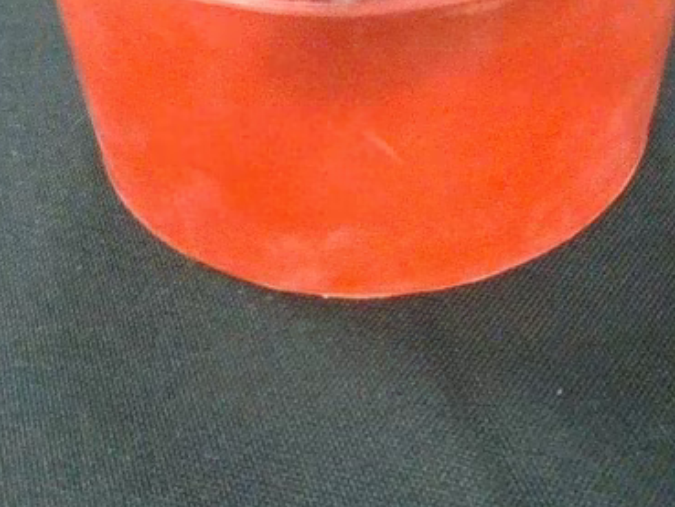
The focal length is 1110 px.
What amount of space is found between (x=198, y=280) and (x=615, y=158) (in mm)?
64

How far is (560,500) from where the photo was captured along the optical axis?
0.459ft

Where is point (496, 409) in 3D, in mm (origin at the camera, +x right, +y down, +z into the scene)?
(21, 21, 150)

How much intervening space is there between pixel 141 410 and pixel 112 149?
4.3cm

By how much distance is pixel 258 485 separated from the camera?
0.468 feet

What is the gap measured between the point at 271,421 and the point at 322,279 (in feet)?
0.08

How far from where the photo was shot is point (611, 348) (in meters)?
0.16

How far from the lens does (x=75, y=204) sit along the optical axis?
0.18 metres

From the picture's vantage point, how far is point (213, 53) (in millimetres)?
136

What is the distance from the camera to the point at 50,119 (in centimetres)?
19.4

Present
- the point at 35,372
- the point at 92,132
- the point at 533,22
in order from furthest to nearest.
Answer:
the point at 92,132 → the point at 35,372 → the point at 533,22

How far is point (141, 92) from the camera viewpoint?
0.491 ft

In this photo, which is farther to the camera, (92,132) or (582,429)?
(92,132)

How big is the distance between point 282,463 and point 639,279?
0.06 m

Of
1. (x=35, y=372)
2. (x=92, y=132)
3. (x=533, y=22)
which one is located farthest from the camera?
(x=92, y=132)

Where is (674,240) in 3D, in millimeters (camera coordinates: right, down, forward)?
(49, -2, 169)

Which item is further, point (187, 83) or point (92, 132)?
point (92, 132)

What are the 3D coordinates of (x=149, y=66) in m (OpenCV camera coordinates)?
(-0.024, -0.024, 0.144)

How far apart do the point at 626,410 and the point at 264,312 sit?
52 millimetres

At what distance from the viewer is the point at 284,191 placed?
15.0cm

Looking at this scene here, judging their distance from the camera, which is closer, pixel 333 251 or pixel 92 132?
pixel 333 251

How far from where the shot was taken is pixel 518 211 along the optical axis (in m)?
0.16

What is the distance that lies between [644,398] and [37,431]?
0.267 ft
